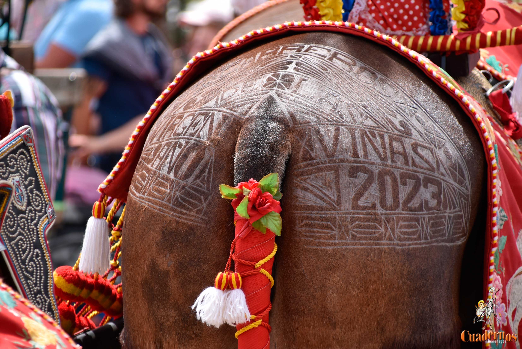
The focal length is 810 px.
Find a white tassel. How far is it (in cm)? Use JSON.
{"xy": [95, 243], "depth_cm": 133.6}
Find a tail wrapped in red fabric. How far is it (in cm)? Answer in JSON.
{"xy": [250, 264], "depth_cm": 112.8}
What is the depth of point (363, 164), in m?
1.16
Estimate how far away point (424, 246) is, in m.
1.17
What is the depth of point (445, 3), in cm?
146.7
